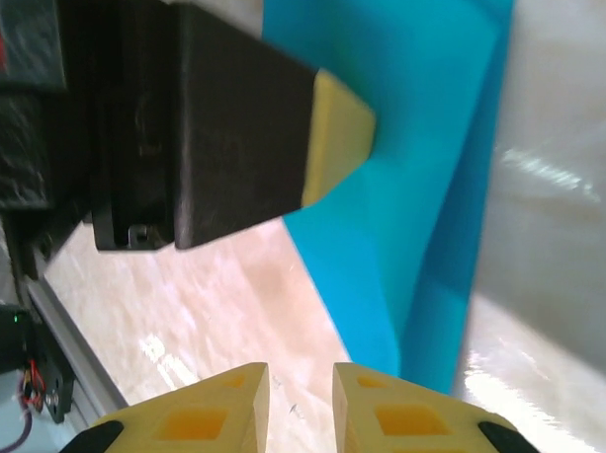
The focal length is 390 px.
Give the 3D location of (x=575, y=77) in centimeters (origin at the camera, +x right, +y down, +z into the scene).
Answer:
(6.7, -3.7, 9.6)

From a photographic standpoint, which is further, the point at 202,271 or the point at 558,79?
the point at 202,271

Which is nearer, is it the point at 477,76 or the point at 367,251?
the point at 477,76

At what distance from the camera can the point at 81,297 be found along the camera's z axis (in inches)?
12.14

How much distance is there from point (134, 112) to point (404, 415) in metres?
0.078

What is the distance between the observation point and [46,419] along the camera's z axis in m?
0.397

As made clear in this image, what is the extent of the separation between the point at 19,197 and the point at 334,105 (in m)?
0.070

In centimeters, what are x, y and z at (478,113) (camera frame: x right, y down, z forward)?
(5.0, -3.2, 11.0)

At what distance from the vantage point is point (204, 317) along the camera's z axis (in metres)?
0.203

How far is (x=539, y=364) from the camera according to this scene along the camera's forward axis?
0.347 ft

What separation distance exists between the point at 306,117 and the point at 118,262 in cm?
21.5

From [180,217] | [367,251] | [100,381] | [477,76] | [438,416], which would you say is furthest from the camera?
[100,381]

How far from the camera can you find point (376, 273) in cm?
13.6

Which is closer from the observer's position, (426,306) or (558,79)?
(558,79)

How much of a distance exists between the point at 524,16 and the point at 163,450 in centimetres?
12.6

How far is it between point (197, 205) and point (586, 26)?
10.1 centimetres

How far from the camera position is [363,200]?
136 mm

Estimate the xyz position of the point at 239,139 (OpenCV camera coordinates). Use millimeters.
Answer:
(-14, -19, 85)

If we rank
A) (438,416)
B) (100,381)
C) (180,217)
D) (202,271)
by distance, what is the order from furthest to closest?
(100,381) → (202,271) → (180,217) → (438,416)

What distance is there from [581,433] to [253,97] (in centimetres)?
11.9

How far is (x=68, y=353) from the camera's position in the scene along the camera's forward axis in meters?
0.341

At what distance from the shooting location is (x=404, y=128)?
12.4cm

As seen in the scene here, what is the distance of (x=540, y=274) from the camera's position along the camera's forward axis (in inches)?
4.09
